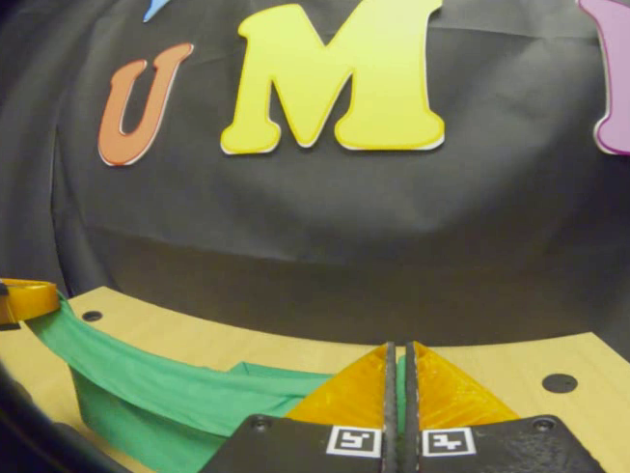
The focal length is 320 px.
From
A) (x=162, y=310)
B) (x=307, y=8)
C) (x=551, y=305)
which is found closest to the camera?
(x=551, y=305)

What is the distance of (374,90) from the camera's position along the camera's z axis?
0.381 m

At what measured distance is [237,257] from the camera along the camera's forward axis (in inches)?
19.47

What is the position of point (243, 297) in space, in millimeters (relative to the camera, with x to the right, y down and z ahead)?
(-129, 120, 522)

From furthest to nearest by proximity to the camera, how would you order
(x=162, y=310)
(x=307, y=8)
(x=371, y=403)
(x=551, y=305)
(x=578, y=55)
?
(x=162, y=310) → (x=307, y=8) → (x=551, y=305) → (x=578, y=55) → (x=371, y=403)

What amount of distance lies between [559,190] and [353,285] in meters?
0.329

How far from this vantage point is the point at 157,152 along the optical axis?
53.5 cm

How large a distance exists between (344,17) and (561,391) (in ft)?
2.391

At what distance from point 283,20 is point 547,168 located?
52.1 centimetres

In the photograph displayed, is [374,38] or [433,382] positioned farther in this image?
[374,38]

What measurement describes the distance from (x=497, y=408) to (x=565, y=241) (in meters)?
0.387

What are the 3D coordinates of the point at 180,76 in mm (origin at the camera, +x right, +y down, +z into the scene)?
(-307, -347, 516)

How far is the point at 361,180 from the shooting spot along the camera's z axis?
406 millimetres

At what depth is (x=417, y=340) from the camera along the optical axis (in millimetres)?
463

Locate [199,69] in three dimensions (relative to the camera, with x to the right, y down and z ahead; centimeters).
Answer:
(-25.9, -35.3, 49.9)

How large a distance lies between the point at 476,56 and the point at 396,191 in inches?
9.94

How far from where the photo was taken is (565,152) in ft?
0.935

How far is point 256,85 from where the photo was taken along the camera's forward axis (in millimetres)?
454

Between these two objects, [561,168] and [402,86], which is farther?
[402,86]

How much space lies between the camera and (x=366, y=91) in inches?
15.21

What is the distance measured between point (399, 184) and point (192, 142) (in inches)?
14.78

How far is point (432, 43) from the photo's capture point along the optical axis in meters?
0.338
